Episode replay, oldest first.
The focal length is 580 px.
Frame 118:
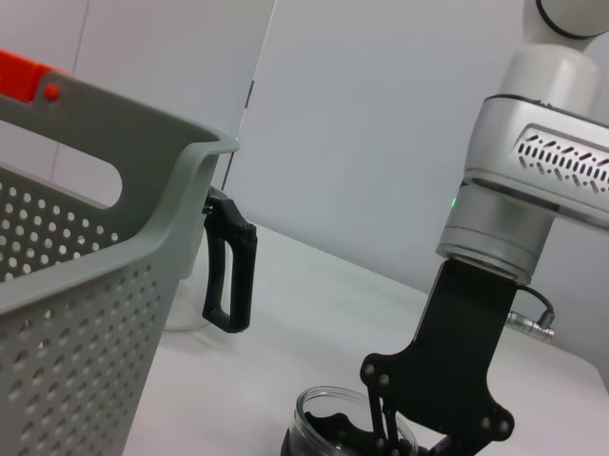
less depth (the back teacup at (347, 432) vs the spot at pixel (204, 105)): back teacup at (347, 432)
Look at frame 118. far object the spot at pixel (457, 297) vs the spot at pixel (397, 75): spot at pixel (397, 75)
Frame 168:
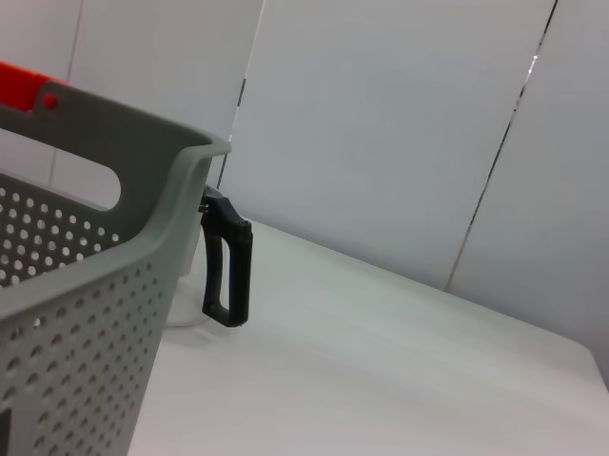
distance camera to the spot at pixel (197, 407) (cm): 40.8
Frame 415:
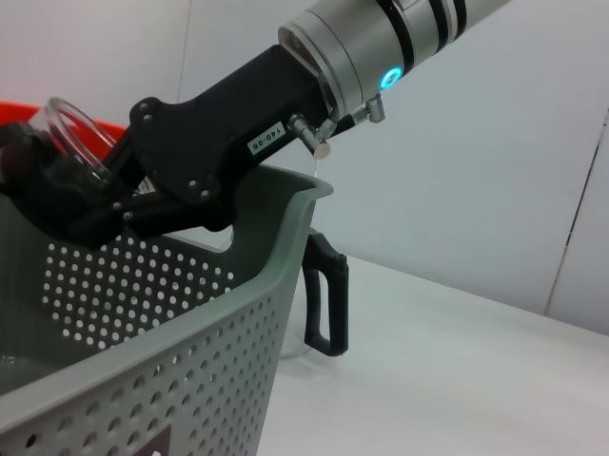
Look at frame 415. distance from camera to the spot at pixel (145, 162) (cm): 30.2
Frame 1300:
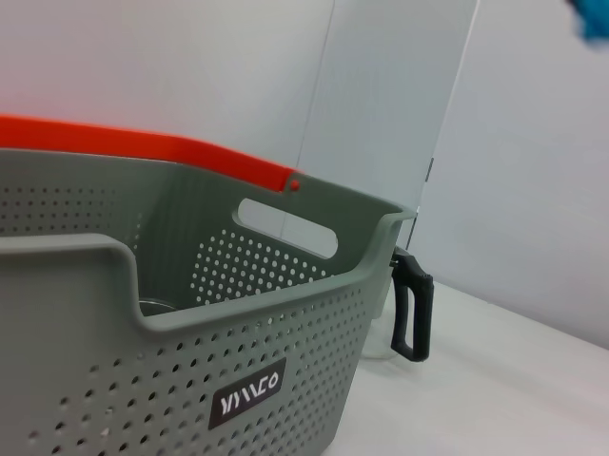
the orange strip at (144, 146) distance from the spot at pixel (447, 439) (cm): 36.8
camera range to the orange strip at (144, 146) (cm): 50.8
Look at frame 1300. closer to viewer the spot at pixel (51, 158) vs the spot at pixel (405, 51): spot at pixel (51, 158)
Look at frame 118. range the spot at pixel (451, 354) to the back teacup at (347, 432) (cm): 8.5
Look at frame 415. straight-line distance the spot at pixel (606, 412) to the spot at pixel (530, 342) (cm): 15.1
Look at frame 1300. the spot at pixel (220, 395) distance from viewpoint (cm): 27.9
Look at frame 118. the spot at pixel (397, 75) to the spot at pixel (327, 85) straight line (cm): 10.1
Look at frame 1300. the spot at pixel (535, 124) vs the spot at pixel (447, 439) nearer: spot at pixel (447, 439)
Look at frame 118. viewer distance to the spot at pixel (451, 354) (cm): 33.6
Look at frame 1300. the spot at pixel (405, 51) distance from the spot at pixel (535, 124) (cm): 25.6
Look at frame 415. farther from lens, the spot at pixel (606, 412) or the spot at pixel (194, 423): spot at pixel (606, 412)
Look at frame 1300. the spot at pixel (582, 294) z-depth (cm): 90.3
